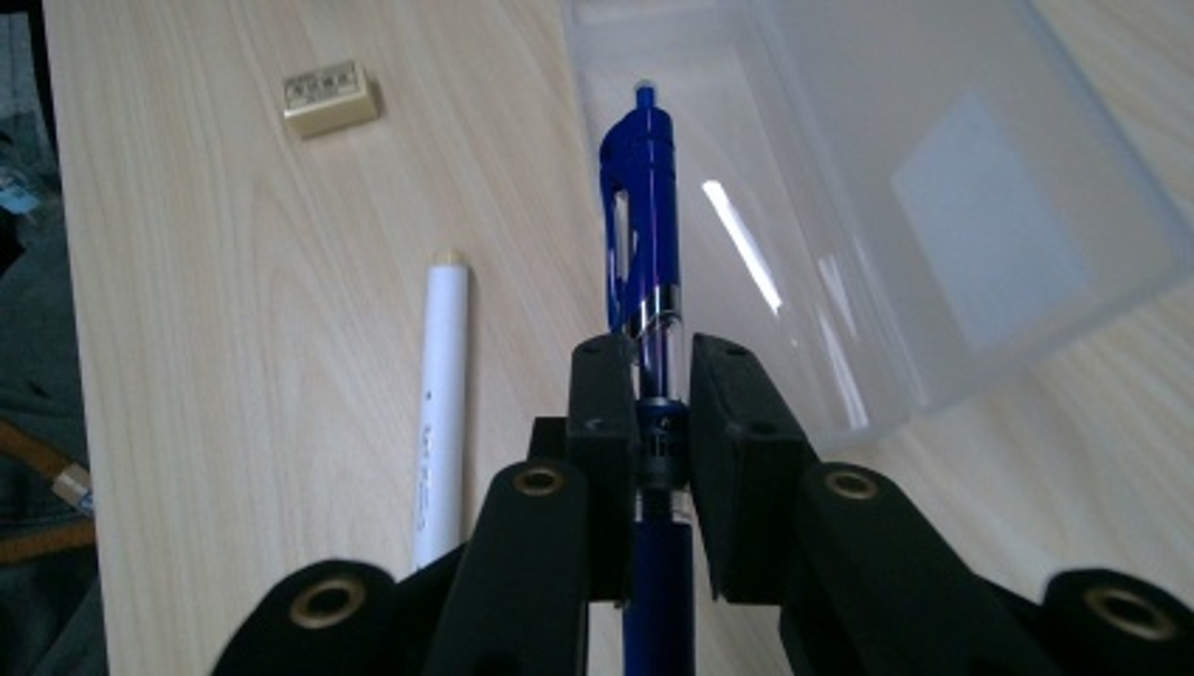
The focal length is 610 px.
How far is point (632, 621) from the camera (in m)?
0.082
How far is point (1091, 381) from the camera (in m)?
0.180
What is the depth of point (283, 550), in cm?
17.1
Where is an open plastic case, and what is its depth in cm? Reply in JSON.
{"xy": [972, 181], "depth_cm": 14.3}
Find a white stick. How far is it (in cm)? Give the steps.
Position in the image: (440, 409)
Opposite edges: (422, 409), (467, 411)
Size in the image = sqrt((467 - 422)^2 + (411 - 409)^2) = 45 px
Real size ≈ 1.3 cm
Depth = focal length * real size / size in the image = 610 * 1.3 / 45 = 17.6 cm
